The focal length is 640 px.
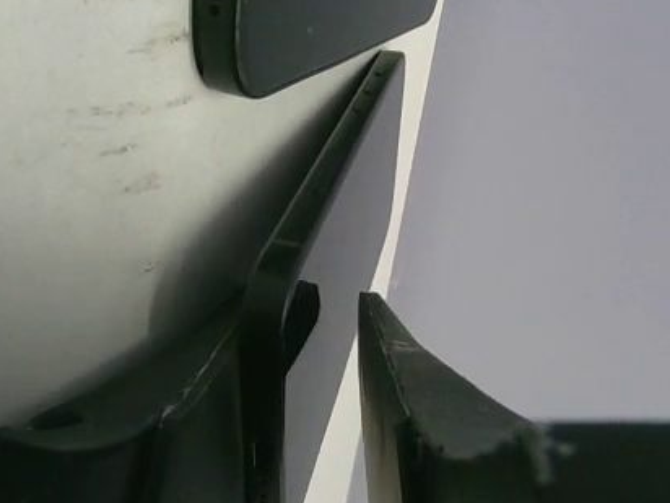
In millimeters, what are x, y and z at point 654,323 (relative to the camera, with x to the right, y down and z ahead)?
(177, 40, 356)

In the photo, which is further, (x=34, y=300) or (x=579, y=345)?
(x=579, y=345)

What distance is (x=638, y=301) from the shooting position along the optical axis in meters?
0.353

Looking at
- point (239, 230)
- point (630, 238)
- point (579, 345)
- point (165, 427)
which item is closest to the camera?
point (165, 427)

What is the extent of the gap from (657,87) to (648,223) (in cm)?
7.1

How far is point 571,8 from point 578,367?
20.4 centimetres

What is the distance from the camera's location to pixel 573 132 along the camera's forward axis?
12.80 inches

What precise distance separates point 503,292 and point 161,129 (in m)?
0.312

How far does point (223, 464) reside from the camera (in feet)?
0.328

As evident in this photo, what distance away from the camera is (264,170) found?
5.43 inches

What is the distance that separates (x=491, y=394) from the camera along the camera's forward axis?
41.1 cm

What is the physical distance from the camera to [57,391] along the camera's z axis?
3.43 inches

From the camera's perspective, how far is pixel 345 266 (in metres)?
0.163

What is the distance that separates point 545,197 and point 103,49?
30.3cm

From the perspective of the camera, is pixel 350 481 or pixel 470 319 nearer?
pixel 470 319

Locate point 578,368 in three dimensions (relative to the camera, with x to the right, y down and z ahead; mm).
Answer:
(145, 70, 384)

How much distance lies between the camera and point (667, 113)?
1.007 ft

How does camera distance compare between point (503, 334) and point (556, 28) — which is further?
point (503, 334)

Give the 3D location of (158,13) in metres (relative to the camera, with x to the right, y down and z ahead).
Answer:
(-0.024, -0.032, 0.085)

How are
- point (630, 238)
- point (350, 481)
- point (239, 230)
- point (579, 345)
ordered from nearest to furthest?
point (239, 230), point (630, 238), point (579, 345), point (350, 481)

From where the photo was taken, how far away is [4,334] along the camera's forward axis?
0.242 feet

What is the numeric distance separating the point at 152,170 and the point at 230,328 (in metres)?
0.033

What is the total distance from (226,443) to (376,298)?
0.047 m
